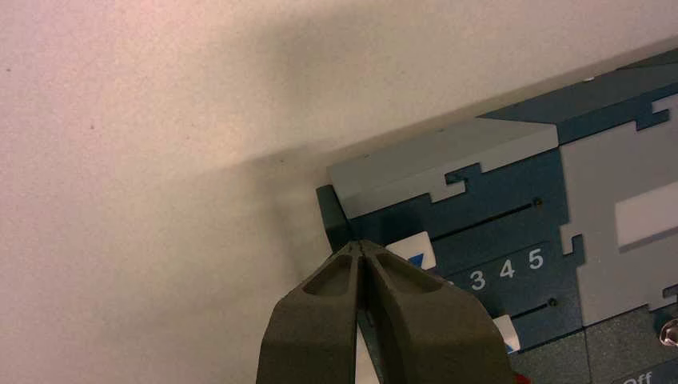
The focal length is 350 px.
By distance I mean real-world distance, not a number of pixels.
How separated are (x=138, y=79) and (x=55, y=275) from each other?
0.14m

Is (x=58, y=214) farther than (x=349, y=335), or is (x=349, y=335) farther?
(x=58, y=214)

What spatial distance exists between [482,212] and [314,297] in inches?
3.85

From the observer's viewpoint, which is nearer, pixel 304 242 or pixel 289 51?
pixel 289 51

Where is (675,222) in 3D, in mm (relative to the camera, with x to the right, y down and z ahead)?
(166, 15, 169)

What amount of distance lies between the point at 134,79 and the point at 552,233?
0.792 ft

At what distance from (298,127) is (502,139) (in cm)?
12.1

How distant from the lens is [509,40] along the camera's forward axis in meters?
0.22

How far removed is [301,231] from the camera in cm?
23.8

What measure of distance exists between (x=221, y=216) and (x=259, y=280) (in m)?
0.05

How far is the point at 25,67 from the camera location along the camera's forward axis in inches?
7.74

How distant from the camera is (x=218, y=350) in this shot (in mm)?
253

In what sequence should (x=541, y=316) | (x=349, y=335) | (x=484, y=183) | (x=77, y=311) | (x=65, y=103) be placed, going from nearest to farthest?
(x=349, y=335) → (x=484, y=183) → (x=541, y=316) → (x=65, y=103) → (x=77, y=311)

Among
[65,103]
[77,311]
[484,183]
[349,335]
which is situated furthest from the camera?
[77,311]

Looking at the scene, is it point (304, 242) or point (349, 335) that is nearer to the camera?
point (349, 335)

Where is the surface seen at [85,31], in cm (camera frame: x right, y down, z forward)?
(-14.4, -9.2, 19.5)

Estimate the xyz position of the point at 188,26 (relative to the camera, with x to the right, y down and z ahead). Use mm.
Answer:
(-87, -97, 201)

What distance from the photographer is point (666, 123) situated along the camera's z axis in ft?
0.51

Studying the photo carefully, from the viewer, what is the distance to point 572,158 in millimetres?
153

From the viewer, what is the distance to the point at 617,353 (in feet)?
0.60

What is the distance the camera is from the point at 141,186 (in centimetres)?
21.9

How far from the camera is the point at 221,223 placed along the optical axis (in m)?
0.23

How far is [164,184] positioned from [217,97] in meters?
0.07
